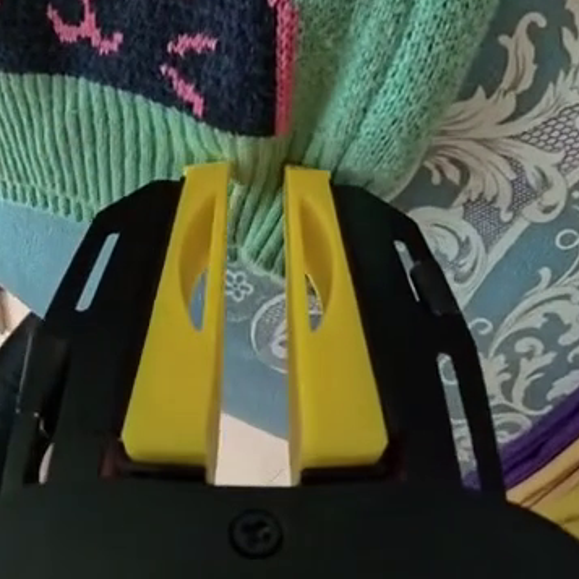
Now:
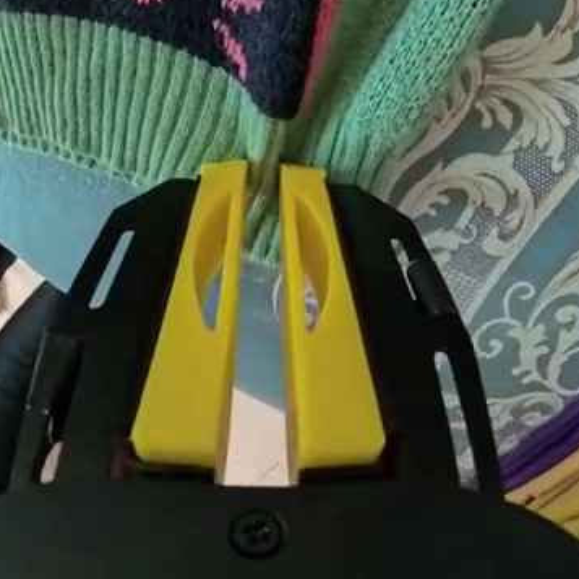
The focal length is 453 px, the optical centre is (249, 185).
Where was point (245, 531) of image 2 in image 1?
on the gripper
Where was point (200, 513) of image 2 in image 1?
on the gripper
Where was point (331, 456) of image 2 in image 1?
on the gripper
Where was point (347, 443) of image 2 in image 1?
on the gripper
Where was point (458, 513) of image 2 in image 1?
on the gripper
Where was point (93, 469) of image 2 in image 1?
on the gripper
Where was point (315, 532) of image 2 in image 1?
on the gripper
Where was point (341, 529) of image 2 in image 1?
on the gripper
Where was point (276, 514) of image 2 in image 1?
on the gripper
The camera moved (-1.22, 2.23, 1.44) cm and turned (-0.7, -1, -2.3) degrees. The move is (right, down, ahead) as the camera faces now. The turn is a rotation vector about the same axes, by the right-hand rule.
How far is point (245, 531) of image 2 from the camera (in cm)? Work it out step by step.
Same point in image 1: it moves with the camera, so can't triangulate
Depth ≈ 4.6 cm
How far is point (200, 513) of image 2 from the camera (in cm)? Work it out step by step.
Same point in image 1: it moves with the camera, so can't triangulate
Depth ≈ 4.6 cm
